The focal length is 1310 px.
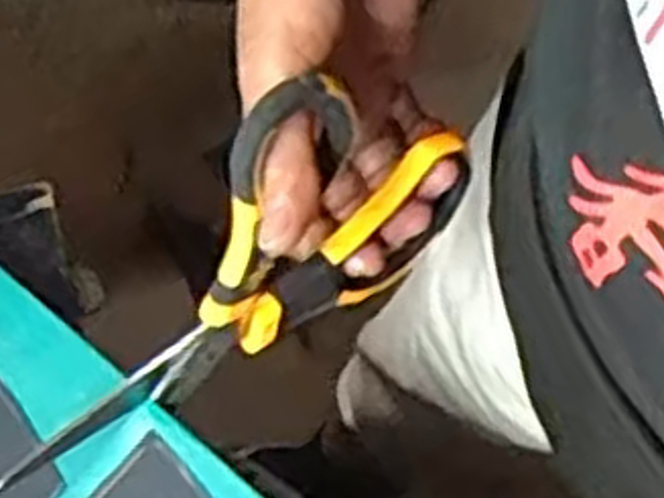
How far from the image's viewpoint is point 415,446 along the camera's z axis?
84.9cm

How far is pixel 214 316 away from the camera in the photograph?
1.484ft

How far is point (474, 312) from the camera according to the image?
0.582m

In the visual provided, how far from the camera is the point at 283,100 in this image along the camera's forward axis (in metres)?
0.411

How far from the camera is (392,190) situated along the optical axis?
477 mm

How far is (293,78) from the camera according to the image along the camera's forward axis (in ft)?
1.376

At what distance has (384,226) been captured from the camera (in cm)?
47.7

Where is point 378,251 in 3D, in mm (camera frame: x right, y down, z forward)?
(17, 1, 478)

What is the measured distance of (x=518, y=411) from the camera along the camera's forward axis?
578 mm

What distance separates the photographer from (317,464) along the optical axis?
1.025 meters
